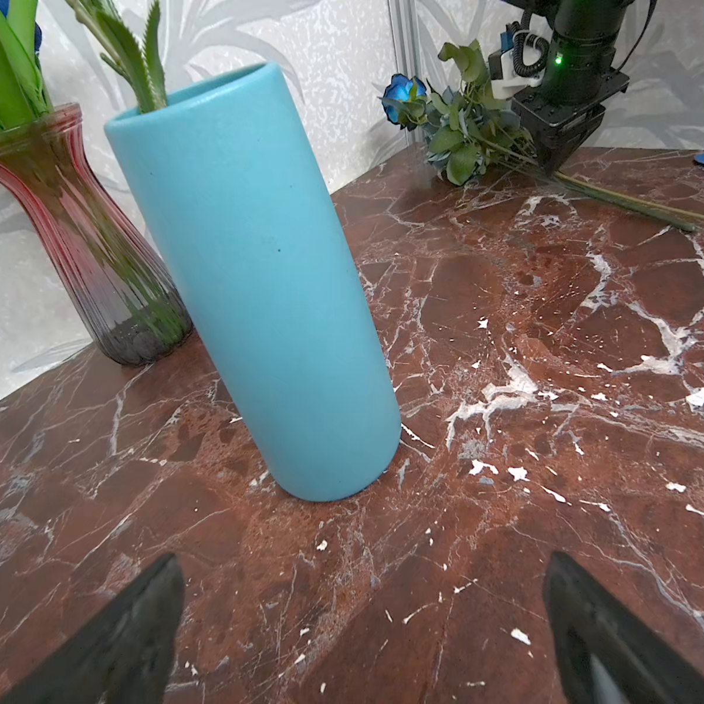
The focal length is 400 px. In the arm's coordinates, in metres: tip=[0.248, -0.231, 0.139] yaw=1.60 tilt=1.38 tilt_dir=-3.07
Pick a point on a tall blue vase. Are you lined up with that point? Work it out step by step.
Tall blue vase: at (214, 157)
Going straight down, the gripper lands: below the image
Offset right in the image ~ -0.036 m
Offset up in the image ~ 0.109 m
Image right, in the arm's axes = (cos(yaw), sin(yaw)) = (cos(1.60), sin(1.60)) = (-0.029, 1.000)
Image up, in the arm's axes = (-sin(yaw), cos(yaw)) = (-1.000, -0.029)
Move = offset right * image right + offset up * image up = -0.036 * (-0.029, 1.000) + 0.109 * (-1.000, -0.029) = (-0.108, -0.039) m
New position = tip + move = (0.248, -0.231) + (-0.108, -0.039) = (0.140, -0.270) m
Distance to move = sqrt((-0.108)**2 + (-0.039)**2) = 0.115 m
Lined up (within 0.02 m)? 0.115 >= 0.02, so no
